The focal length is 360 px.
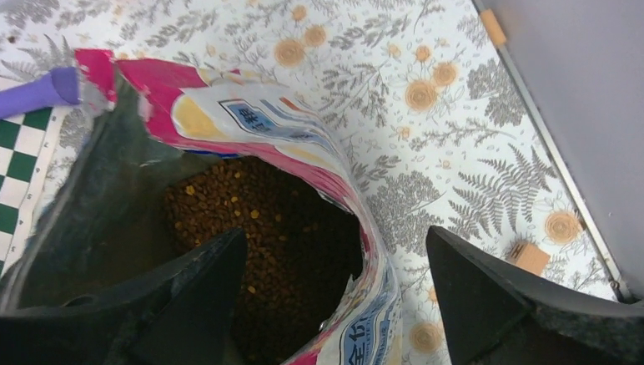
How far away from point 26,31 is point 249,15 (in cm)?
32.4

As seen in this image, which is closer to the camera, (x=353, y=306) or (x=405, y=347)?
(x=353, y=306)

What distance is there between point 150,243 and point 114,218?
0.232 ft

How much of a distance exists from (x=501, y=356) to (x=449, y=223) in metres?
0.400

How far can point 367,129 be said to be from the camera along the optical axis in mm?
465

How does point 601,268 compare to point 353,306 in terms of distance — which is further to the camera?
point 601,268

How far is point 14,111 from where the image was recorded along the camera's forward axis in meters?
0.497

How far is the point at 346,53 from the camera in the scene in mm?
477

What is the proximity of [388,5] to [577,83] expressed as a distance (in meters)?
0.249

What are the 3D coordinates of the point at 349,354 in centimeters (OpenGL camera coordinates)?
(1.5, -9.2, -19.0)

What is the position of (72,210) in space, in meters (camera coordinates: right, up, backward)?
(-0.127, -0.015, -0.187)

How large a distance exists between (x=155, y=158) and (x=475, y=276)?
243 mm

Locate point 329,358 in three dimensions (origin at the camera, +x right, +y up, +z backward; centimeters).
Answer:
(0.4, -8.6, -17.4)

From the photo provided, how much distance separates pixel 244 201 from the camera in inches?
13.28

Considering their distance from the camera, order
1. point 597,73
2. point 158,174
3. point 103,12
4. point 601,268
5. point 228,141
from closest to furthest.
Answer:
point 228,141 → point 158,174 → point 597,73 → point 601,268 → point 103,12

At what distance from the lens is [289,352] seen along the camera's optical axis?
1.060 feet

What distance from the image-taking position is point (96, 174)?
0.643 feet

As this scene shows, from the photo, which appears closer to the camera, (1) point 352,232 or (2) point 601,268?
(1) point 352,232

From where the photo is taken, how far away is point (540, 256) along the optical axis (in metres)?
0.401

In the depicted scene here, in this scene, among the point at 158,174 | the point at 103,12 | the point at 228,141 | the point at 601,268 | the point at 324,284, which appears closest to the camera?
the point at 228,141

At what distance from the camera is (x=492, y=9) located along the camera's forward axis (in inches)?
18.96

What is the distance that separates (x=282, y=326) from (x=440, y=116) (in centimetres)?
31.4

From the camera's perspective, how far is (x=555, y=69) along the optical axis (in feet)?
1.376
